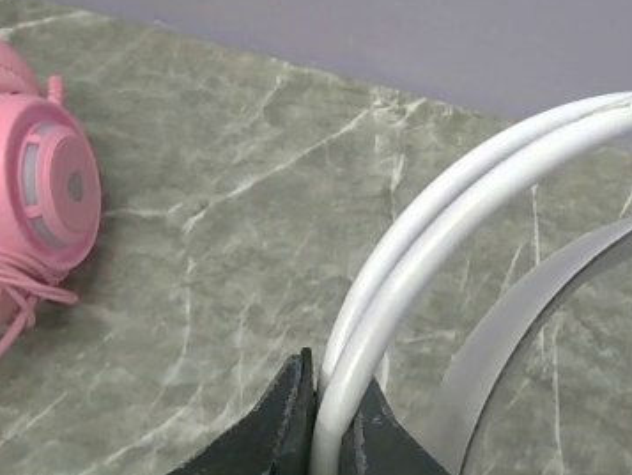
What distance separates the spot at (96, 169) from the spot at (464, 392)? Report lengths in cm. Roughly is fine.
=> 35 centimeters.
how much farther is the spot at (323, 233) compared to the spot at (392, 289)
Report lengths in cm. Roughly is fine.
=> 35 centimeters.
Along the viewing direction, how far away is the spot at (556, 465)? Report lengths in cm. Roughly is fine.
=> 39 centimeters.
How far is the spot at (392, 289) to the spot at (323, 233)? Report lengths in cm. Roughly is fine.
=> 35 centimeters.
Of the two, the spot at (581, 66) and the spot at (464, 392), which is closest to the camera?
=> The spot at (464, 392).
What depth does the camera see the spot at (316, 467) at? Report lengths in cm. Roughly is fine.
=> 8 centimeters.
